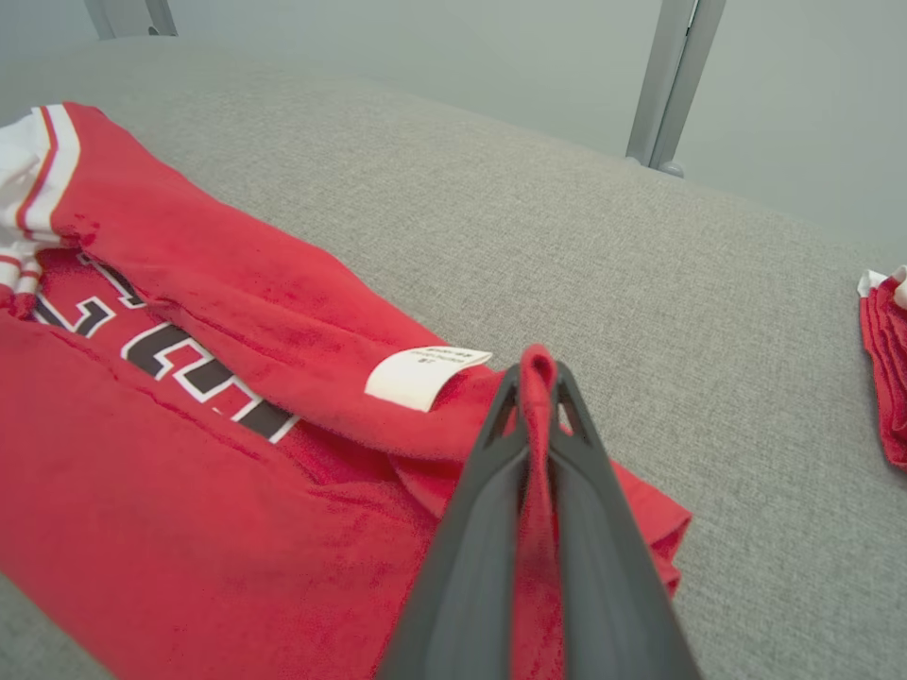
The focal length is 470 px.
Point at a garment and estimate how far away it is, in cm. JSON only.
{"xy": [202, 506], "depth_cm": 13.8}
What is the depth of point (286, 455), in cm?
15.6
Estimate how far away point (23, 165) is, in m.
0.203
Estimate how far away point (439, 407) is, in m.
0.127
